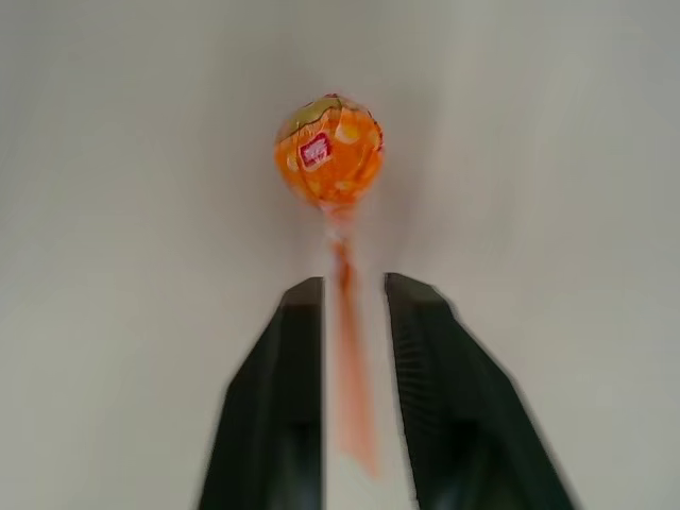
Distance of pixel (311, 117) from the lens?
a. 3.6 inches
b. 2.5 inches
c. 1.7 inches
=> a
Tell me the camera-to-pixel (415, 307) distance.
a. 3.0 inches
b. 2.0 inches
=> a
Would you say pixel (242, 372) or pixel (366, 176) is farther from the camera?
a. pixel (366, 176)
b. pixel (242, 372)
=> a
